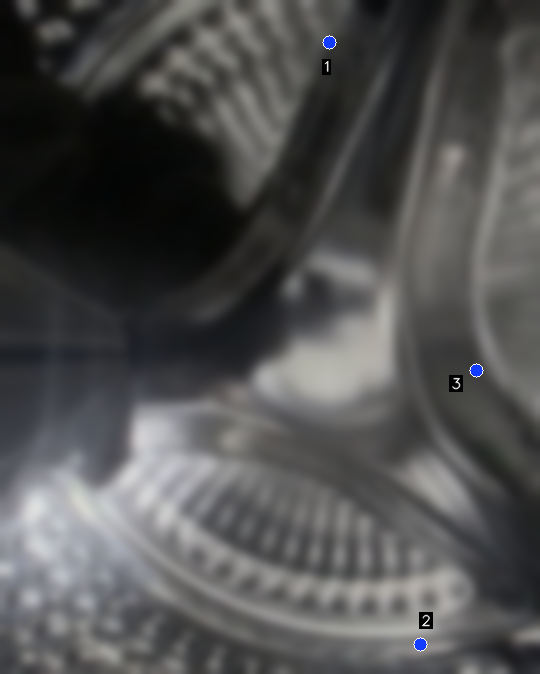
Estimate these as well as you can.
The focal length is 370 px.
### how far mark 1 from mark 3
19.5 cm

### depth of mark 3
16.1 cm

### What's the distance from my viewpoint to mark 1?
17.6 cm

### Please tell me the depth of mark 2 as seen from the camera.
19.3 cm

